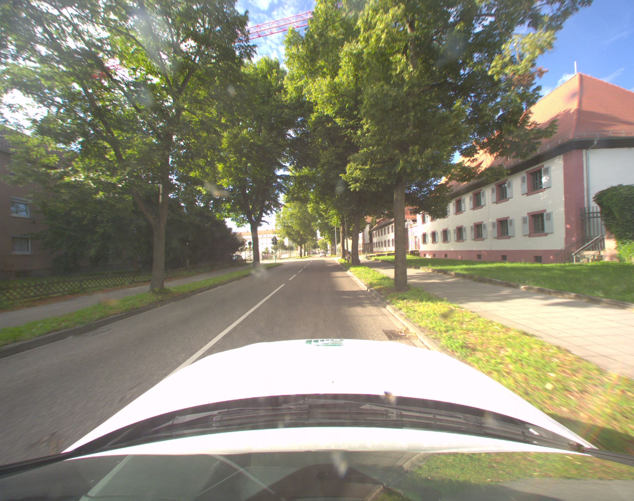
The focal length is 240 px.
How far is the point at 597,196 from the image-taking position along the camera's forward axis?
12.4 meters

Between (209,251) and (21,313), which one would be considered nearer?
(21,313)

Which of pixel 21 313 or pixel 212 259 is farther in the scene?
pixel 212 259

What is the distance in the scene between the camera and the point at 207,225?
80.4 feet

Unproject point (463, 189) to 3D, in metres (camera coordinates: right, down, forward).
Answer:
(14.60, -5.99, 24.30)

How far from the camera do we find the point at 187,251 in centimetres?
1975

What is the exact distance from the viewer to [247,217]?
2018 centimetres

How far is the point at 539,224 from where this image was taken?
55.3ft

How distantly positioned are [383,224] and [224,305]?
5359 centimetres

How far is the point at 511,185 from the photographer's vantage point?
18.5 meters

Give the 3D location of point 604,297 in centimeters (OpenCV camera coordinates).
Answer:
(623, 105, 522)

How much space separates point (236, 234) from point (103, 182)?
860 inches

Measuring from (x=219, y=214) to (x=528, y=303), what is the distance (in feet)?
75.5

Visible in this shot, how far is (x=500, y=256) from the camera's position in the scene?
789 inches

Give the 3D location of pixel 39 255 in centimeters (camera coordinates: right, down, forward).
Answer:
(-2231, 50, 1880)

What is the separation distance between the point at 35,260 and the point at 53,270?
1514 millimetres

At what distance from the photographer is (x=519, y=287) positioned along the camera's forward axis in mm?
7091

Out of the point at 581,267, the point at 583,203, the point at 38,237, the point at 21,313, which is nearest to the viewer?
the point at 21,313

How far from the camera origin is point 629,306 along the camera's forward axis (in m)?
4.54

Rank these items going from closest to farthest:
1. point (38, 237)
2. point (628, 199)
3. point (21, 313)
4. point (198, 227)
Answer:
point (21, 313) < point (628, 199) < point (38, 237) < point (198, 227)

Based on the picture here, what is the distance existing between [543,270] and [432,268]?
4399 mm

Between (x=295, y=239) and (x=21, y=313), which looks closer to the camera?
(x=21, y=313)

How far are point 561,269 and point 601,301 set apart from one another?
6423 mm
